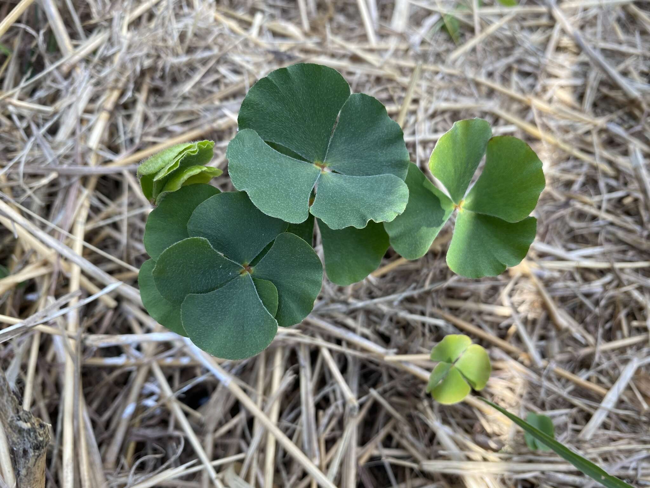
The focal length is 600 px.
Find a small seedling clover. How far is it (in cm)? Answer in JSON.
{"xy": [457, 369], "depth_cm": 17.0}
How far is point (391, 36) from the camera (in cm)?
23.6
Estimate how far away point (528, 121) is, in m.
0.229
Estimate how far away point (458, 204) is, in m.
0.154
